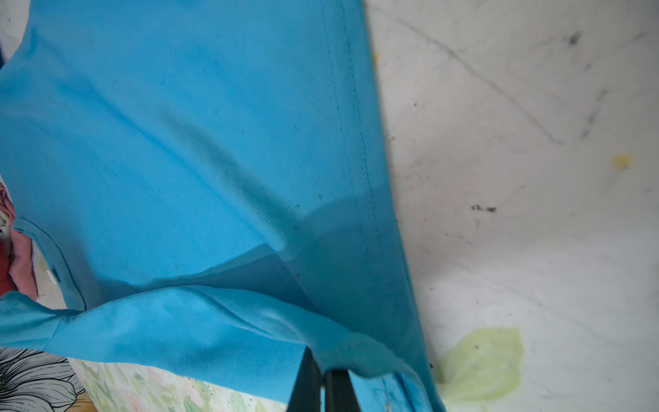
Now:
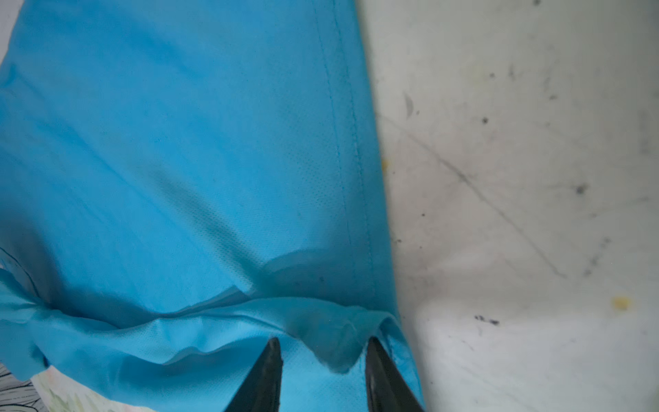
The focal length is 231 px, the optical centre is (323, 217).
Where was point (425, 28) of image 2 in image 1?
out of view
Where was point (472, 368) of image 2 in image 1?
[471, 266]
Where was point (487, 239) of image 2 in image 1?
[480, 117]
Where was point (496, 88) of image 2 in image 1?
out of view
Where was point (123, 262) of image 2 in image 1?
[135, 214]
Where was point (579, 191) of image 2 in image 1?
[572, 41]
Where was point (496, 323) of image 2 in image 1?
[493, 211]
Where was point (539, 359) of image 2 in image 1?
[539, 242]
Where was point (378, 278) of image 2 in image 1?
[373, 181]
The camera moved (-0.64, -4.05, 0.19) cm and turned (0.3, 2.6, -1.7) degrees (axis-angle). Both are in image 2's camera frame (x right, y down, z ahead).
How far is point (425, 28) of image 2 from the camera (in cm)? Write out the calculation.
In image 1: out of view, so can't triangulate
Estimated depth ≈ 7.8 cm
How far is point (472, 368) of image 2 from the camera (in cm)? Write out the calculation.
In image 1: (471, 266)
Lens distortion: small, but non-square pixels can throw off triangulation
Estimated depth ≈ 10.2 cm
